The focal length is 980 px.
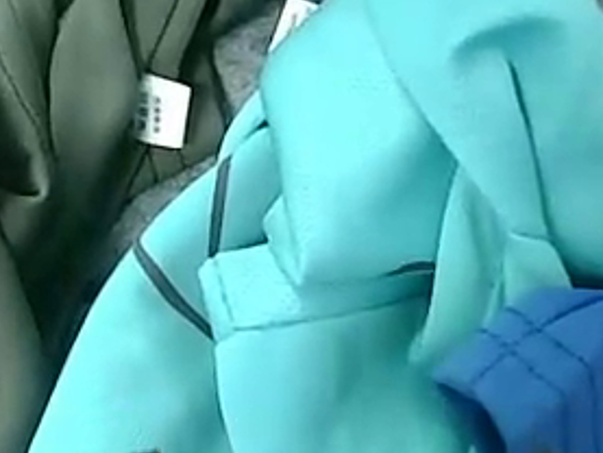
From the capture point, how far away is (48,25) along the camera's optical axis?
0.720 ft

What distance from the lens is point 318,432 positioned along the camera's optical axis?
18.8cm

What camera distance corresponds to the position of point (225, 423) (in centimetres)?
19.9

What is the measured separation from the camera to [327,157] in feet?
0.59

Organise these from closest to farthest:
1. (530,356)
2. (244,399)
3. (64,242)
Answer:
(530,356) → (244,399) → (64,242)

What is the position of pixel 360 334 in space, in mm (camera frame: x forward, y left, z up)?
(190, -11, -21)

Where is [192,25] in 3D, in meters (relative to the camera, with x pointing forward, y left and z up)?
(0.217, 0.024, 0.043)

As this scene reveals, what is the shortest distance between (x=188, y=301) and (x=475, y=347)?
0.198ft

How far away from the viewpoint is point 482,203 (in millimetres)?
179

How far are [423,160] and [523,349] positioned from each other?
0.04 meters

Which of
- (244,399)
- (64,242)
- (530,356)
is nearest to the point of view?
(530,356)

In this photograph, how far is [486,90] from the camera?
0.17 m

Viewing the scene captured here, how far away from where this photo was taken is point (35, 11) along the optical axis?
21.8 centimetres

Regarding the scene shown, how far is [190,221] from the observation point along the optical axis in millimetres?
198

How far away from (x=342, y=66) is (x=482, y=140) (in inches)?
1.17

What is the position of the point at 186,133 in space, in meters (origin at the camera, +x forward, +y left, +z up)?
(0.224, 0.026, 0.021)

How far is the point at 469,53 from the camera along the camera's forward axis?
173 mm

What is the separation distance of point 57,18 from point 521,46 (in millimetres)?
106

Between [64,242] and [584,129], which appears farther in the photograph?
[64,242]

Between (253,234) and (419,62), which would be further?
(253,234)

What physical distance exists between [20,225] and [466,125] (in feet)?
0.29

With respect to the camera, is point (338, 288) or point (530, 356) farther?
point (338, 288)
